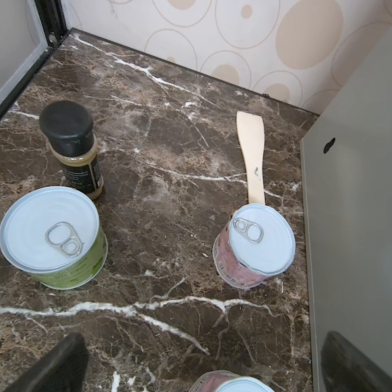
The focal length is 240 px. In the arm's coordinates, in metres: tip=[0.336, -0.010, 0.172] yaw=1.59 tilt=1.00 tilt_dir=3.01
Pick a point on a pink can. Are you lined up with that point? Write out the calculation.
Pink can: at (255, 246)
Spot straight below the gripper: (161, 355)
Offset right in the image ≈ 0.083 m
Offset up in the image ≈ 0.090 m
Image right, in the arm's axes = (cos(yaw), sin(yaw)) = (cos(1.59), sin(1.59)) = (-0.019, 1.000)
Image up, in the arm's axes = (-sin(yaw), cos(yaw)) = (-1.000, -0.019)
Move = offset right × image right + offset up × image up = 0.083 × (-0.019, 1.000) + 0.090 × (-1.000, -0.019) = (-0.092, 0.081) m
Goal = tip + move = (0.336, -0.010) + (-0.092, 0.081) = (0.244, 0.071) m
Length of the move = √((-0.092)² + 0.081²) = 0.123 m
Lined up (within 0.02 m)? 0.123 ≥ 0.02, so no
